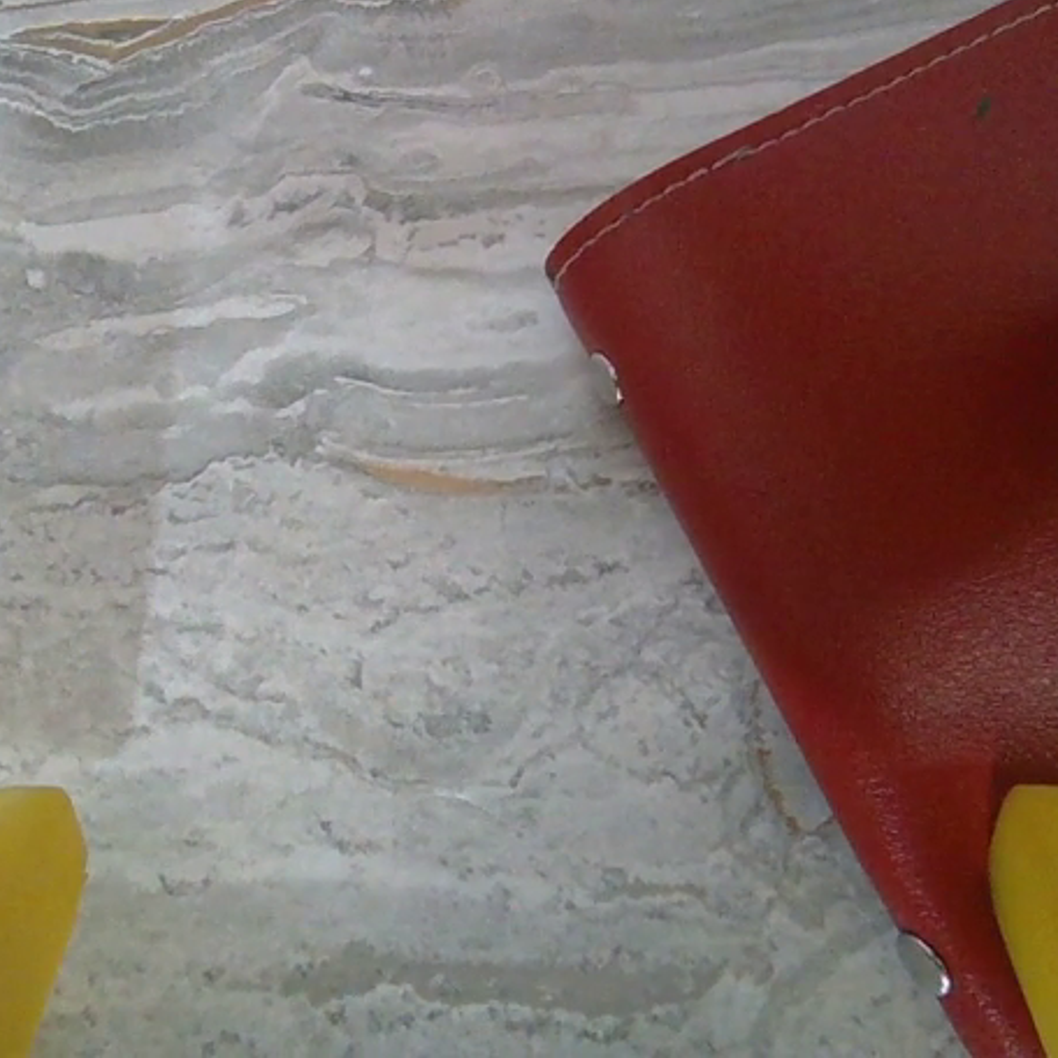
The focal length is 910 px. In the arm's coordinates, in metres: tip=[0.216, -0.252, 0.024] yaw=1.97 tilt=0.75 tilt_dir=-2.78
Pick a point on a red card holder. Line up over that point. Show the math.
Red card holder: at (903, 395)
Going straight down, the gripper lands at: (529, 840)
Offset right in the picture ≈ 0.041 m
Offset up in the picture ≈ 0.046 m
Picture right, in the arm's axes = (cos(yaw), sin(yaw)) = (cos(1.97), sin(1.97)) = (-0.389, 0.921)
Picture up, in the arm's axes = (-sin(yaw), cos(yaw)) = (-0.921, -0.389)
Move = offset right * picture right + offset up * picture up = 0.041 * (-0.389, 0.921) + 0.046 * (-0.921, -0.389) = (-0.058, 0.020) m
Target = tip + move = (0.216, -0.252) + (-0.058, 0.020) = (0.158, -0.232) m
Distance to move = sqrt((-0.058)^2 + 0.020^2) = 0.061 m
Lined up before the move (within 0.02 m)? 0.061 >= 0.02, so no
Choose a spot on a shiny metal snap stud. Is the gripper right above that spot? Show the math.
Shiny metal snap stud: at (922, 964)
Going straight down, the gripper lands at: (529, 840)
Offset right in the picture ≈ 0.041 m
Offset up in the picture ≈ -0.013 m
Picture right, in the arm's axes = (cos(yaw), sin(yaw)) = (cos(1.97), sin(1.97)) = (-0.389, 0.921)
Picture up, in the arm's axes = (-sin(yaw), cos(yaw)) = (-0.921, -0.389)
Move = offset right * picture right + offset up * picture up = 0.041 * (-0.389, 0.921) + (-0.013) * (-0.921, -0.389) = (-0.004, 0.043) m
Target = tip + move = (0.216, -0.252) + (-0.004, 0.043) = (0.212, -0.209) m
Distance to move = sqrt((-0.004)^2 + 0.043^2) = 0.043 m
Lined up (within 0.02 m)? 0.043 >= 0.02, so no
